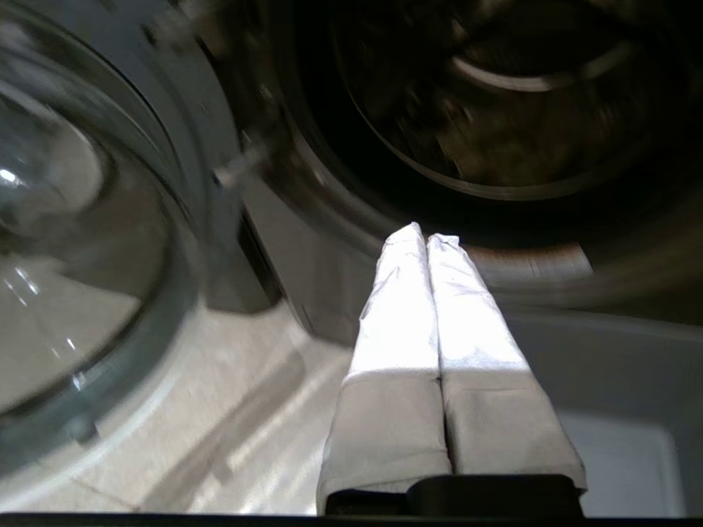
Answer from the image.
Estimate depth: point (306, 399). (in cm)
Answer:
88.8 centimetres
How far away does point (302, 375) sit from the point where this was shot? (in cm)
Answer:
91.8 centimetres
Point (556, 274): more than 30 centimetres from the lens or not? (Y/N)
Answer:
Y
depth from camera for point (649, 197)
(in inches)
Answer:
19.0 inches
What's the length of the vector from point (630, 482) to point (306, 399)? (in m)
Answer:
0.554 metres
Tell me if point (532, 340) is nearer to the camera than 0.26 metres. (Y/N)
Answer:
N
